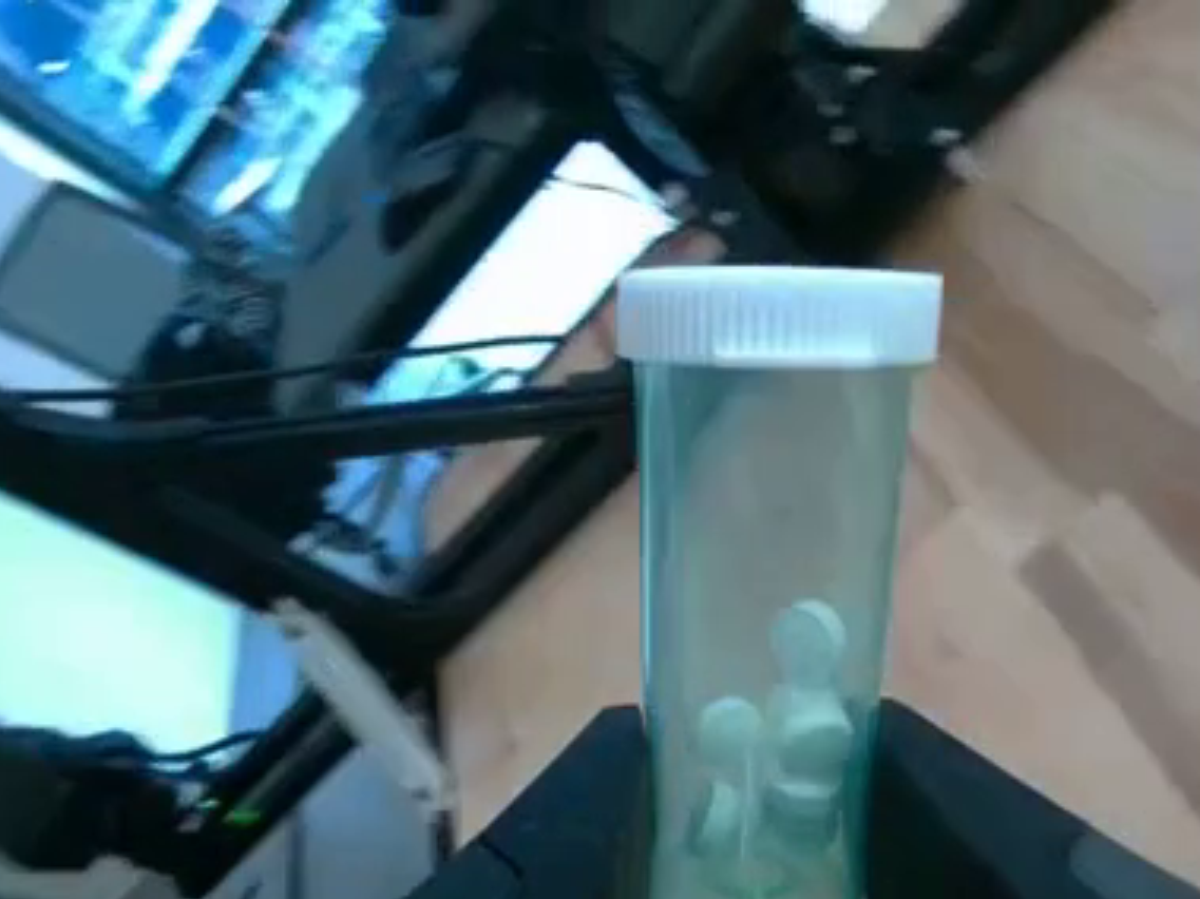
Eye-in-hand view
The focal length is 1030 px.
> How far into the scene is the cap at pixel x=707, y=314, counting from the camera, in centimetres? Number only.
8.2
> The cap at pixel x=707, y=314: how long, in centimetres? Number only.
2.6
